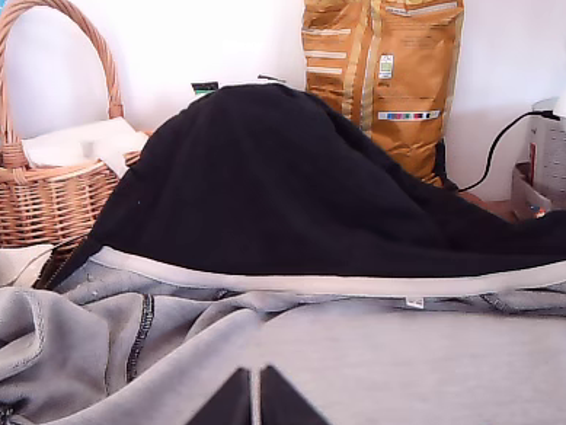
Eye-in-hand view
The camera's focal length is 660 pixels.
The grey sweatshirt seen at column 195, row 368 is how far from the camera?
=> 45.5 cm.
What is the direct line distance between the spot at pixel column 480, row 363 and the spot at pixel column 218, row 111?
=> 29.3 cm.
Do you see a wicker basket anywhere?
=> Yes.
